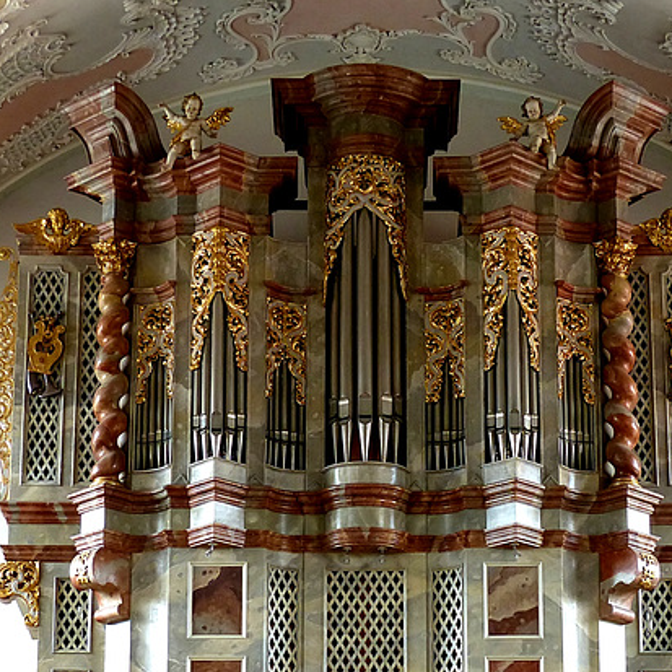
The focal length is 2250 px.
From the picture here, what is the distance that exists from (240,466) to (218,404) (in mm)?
598

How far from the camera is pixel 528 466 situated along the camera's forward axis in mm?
19794

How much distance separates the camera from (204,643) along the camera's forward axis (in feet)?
63.7

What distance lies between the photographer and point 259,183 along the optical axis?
826 inches

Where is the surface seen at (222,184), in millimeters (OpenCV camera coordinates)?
(-1054, -1400, 20817)

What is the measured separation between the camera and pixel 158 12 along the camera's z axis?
2157 centimetres

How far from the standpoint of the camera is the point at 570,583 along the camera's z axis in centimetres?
1971

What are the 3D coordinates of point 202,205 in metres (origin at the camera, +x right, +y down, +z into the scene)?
(-1.24, -1.21, 20.93)

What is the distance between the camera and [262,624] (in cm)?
1956

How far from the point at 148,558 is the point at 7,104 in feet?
16.2

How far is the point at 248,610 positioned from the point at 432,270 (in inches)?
146

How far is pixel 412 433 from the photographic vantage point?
20.4 meters

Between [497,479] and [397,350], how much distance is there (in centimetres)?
159

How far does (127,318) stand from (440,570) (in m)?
3.72

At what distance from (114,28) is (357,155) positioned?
2708 mm

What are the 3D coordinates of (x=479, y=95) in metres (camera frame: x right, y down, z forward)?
(1.50, -2.52, 23.50)

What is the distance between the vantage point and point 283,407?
2049 cm

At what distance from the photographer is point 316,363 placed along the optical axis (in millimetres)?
20596
